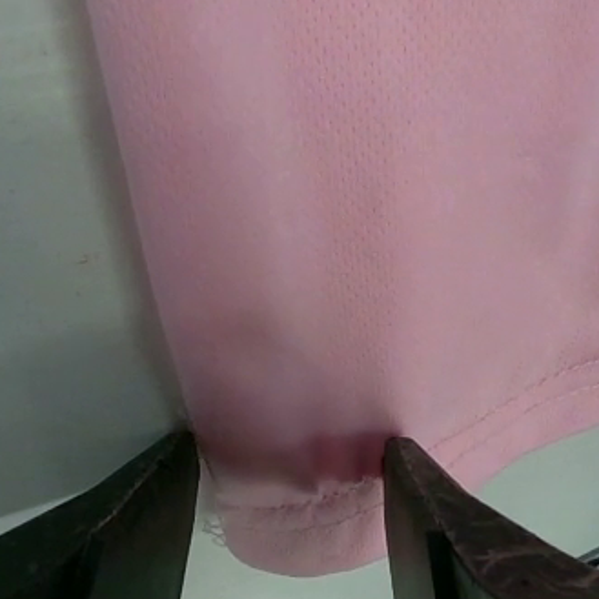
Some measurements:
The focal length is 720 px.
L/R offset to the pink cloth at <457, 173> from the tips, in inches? Right: 1.3 in
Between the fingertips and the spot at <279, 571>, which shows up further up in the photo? The fingertips
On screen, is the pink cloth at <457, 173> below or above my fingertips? Above
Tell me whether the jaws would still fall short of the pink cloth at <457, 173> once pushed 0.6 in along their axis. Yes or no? Yes
